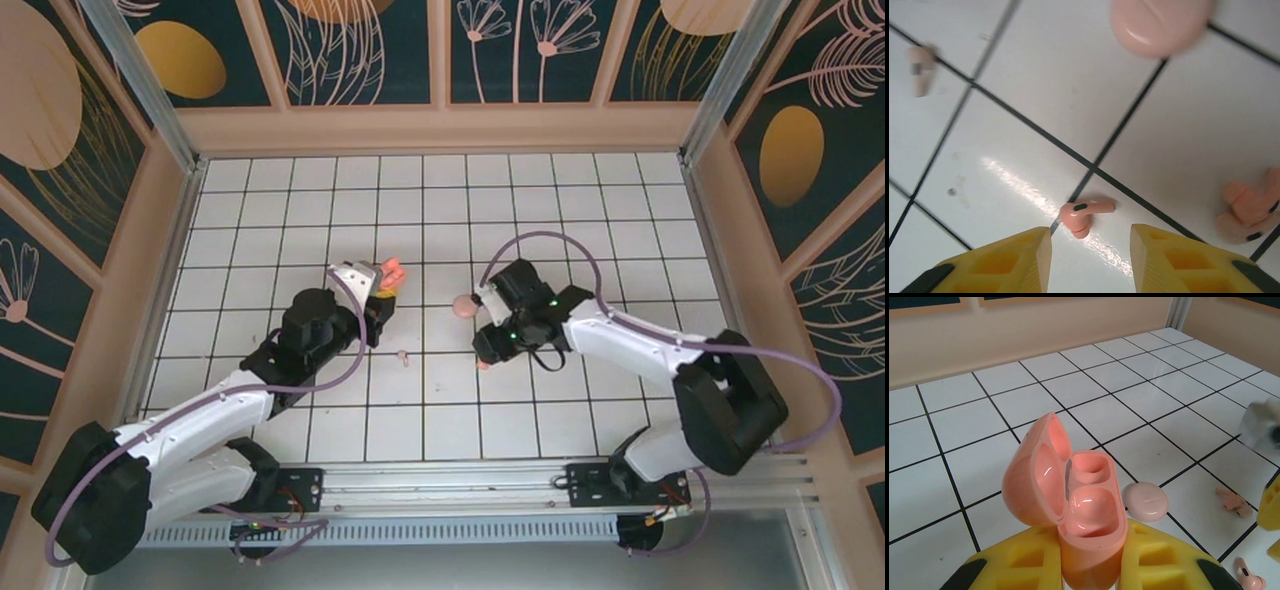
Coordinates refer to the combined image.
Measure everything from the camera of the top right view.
the pale pink disc at column 1158, row 24 offset from fingertips: 3 cm right, 7 cm up and 6 cm forward
range to the earbud at column 1084, row 214 from gripper tips: 5 cm
